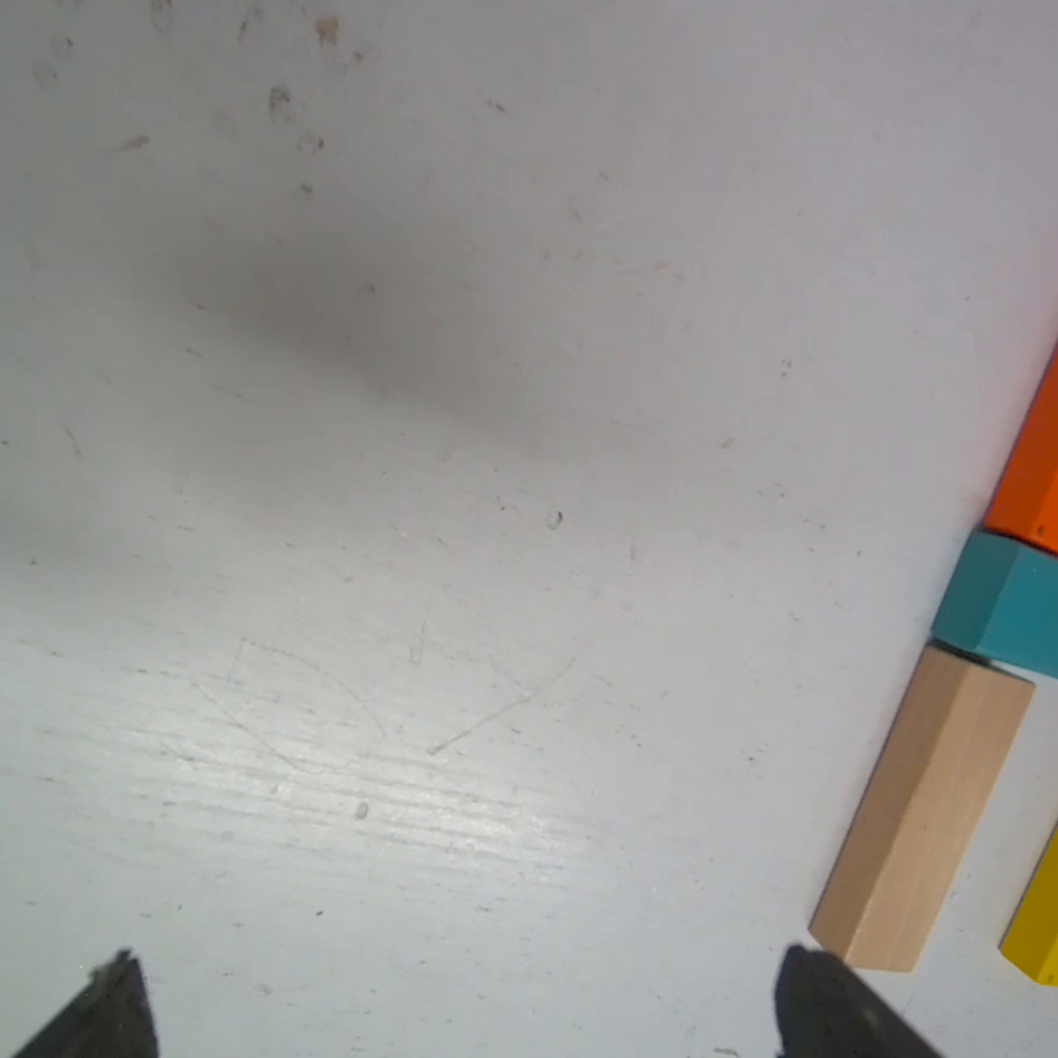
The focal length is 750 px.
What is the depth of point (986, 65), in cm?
16.9
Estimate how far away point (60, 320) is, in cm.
13.2
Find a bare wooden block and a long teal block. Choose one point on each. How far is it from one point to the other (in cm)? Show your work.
Bare wooden block: pixel (963, 708), depth ~ 20.0 cm
Long teal block: pixel (1030, 611), depth ~ 19.7 cm
Difference in the image plane ~ 2.9 cm
Depth difference = 20.0 - 19.7 = 0.3 cm
Straight-line distance = sqrt(difference in the image plane**2 + depth difference**2) = sqrt(2.9**2 + 0.3**2) = 2.9 cm
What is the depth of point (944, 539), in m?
0.20
